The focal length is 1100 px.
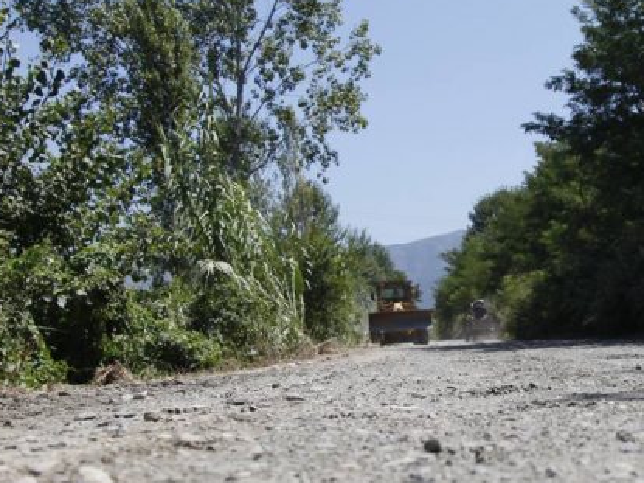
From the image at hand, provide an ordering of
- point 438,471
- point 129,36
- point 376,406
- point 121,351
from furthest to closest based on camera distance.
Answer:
point 129,36, point 121,351, point 376,406, point 438,471

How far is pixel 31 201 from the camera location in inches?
446

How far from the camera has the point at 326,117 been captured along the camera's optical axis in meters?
34.5

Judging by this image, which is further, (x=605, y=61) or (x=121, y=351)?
(x=605, y=61)

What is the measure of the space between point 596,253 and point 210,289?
18315mm

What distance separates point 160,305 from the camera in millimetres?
11993

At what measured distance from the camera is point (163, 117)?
14.8 meters

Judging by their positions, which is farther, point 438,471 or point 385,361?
point 385,361

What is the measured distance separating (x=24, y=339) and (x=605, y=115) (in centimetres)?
2613

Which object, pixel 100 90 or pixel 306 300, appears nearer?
pixel 306 300

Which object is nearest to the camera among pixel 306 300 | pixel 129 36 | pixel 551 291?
pixel 306 300

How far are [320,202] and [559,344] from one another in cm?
528

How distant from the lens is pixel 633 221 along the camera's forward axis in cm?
2765

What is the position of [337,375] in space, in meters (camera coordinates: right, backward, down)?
(0.14, -9.05, 1.08)

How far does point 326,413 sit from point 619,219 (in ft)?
90.7

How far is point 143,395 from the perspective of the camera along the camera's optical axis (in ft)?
23.3

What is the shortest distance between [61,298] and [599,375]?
482 centimetres

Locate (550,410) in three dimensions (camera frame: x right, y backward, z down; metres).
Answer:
(1.04, -4.94, 0.77)

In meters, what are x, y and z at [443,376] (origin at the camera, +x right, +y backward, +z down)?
(0.91, -8.18, 1.01)

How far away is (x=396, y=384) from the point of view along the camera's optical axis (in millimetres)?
7303

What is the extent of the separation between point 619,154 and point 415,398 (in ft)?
92.2

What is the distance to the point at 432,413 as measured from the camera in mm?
5022

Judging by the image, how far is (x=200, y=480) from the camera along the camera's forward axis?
10.9 ft
